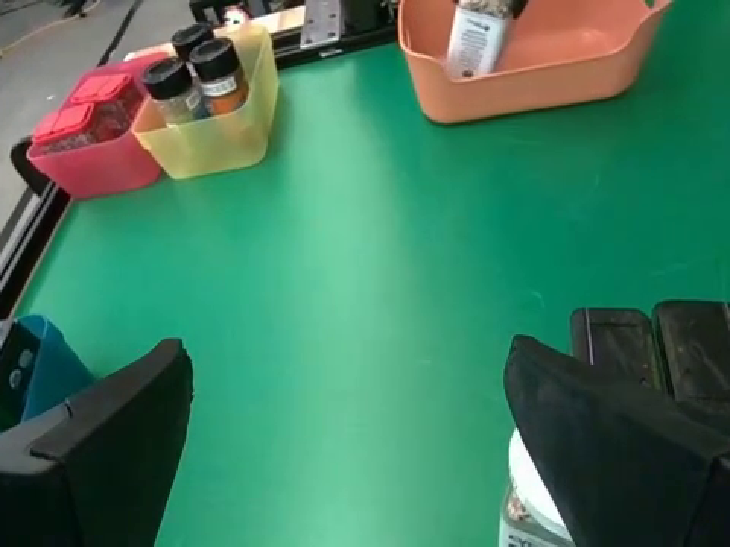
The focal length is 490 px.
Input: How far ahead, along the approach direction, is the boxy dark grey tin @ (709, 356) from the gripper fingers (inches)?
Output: 3.0 inches
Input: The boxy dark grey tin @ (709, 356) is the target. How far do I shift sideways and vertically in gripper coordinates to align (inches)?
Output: 6.0 inches to the right / 1.6 inches down
